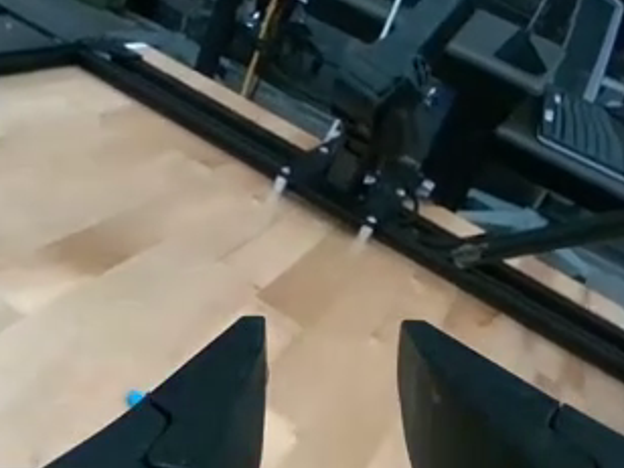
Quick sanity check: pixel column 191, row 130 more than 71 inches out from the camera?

nope

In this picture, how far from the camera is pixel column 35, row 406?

14.3 inches from the camera.

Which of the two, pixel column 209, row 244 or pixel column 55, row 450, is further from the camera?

Looks like pixel column 209, row 244.

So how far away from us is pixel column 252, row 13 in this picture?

It's about 98.7 inches away.

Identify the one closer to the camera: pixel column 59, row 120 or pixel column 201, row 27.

I'd say pixel column 59, row 120.

